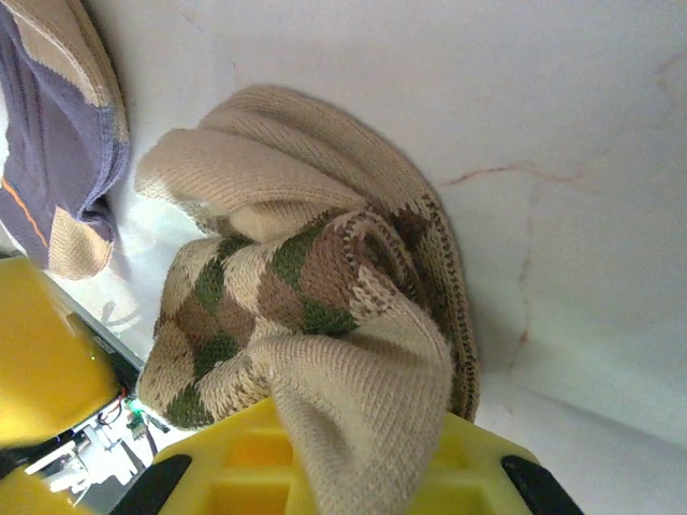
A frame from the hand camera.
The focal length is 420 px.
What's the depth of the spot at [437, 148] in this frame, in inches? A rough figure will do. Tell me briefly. The camera is 3 in from the spot at [437, 148].
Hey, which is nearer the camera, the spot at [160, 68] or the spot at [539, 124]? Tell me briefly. The spot at [539, 124] is closer.
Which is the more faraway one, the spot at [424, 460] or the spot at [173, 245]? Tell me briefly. The spot at [173, 245] is farther.
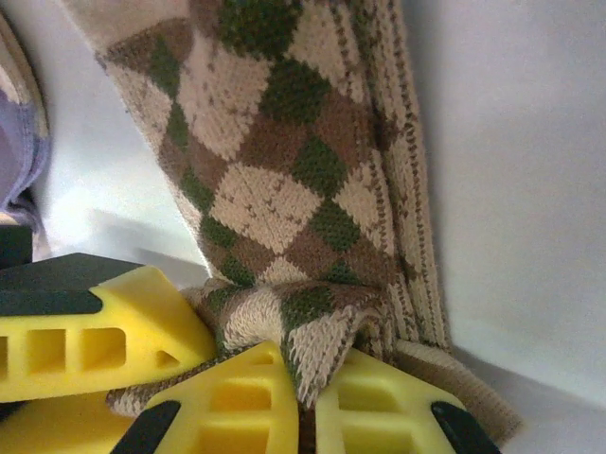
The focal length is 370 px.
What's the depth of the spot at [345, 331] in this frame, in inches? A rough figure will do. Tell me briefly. The camera is 3 in from the spot at [345, 331].
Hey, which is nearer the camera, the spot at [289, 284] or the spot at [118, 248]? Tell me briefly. The spot at [289, 284] is closer.
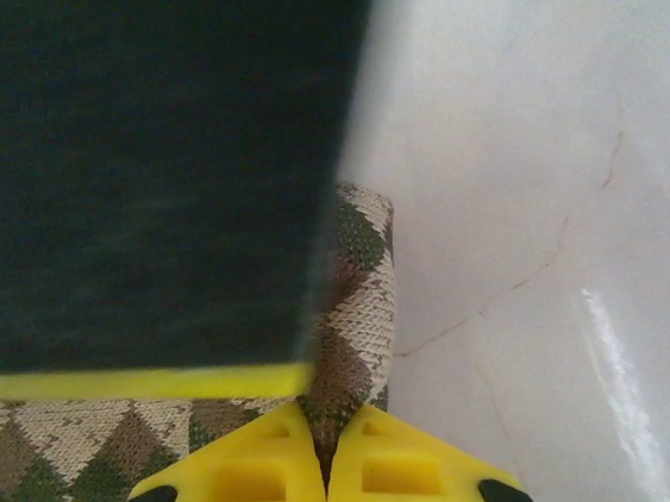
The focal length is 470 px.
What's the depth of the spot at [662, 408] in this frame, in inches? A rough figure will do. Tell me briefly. The camera is 4 in from the spot at [662, 408].
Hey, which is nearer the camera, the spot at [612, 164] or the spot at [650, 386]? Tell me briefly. The spot at [650, 386] is closer.
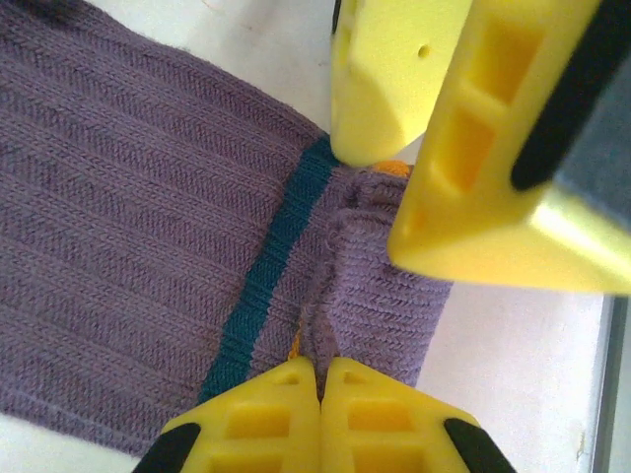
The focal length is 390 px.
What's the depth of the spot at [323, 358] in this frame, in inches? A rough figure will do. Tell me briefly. The camera is 3 in from the spot at [323, 358].
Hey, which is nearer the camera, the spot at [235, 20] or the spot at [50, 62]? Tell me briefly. The spot at [50, 62] is closer.
